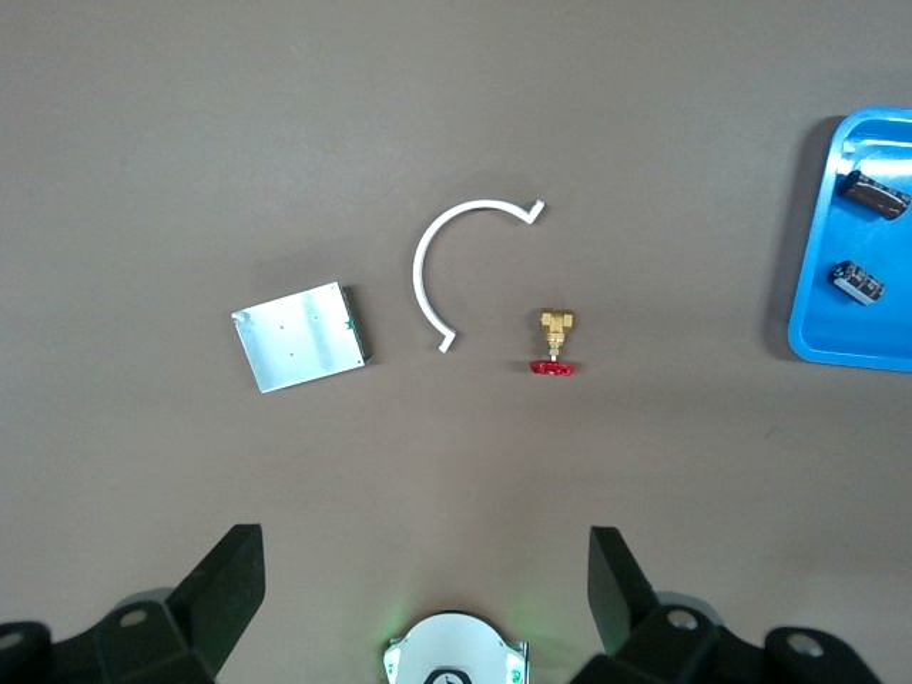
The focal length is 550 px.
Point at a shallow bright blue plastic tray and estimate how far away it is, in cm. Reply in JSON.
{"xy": [837, 331], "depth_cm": 62.1}
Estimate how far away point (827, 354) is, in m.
0.59
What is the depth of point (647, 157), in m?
0.60
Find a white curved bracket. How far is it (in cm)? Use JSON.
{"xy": [527, 217], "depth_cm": 59.4}
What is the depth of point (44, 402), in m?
0.70
